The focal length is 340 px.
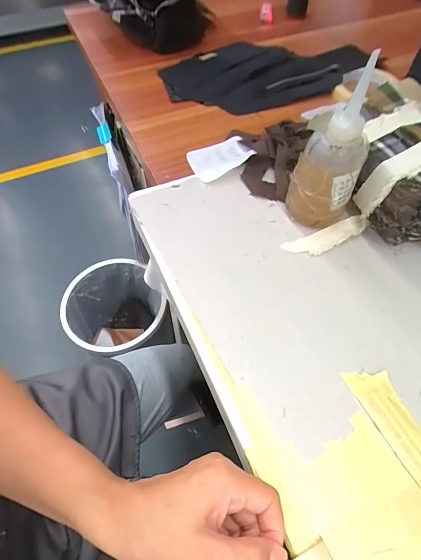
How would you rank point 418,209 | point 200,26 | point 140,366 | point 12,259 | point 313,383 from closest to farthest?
point 313,383 → point 418,209 → point 140,366 → point 200,26 → point 12,259

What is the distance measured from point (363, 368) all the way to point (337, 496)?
105mm

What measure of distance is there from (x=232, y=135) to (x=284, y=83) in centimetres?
15.1

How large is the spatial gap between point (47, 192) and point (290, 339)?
1.399m

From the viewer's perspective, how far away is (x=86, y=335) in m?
0.927

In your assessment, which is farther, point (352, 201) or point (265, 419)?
point (352, 201)

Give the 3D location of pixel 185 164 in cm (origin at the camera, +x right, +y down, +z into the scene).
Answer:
(-3.4, -15.5, 45.7)

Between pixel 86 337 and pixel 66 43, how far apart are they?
157.2cm

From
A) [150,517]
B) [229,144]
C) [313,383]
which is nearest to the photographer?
[150,517]

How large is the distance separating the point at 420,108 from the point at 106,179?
120.4 cm

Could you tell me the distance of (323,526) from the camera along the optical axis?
0.790 feet

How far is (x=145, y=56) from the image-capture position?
62.3 cm

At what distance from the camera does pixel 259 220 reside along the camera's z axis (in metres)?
0.396

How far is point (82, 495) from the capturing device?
8.84 inches

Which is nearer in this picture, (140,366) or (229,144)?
(229,144)

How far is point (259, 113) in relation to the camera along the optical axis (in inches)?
20.16

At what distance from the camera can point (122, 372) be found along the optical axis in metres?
0.528

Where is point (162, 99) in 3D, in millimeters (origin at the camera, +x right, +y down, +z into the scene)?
(-74, -280, 530)

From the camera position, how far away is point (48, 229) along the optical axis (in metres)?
1.374

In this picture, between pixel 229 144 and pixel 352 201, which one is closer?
pixel 352 201

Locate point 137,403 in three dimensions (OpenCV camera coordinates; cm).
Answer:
(-10.8, 18.5, 51.1)

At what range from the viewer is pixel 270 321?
325 mm

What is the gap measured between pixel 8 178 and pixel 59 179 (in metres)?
0.202
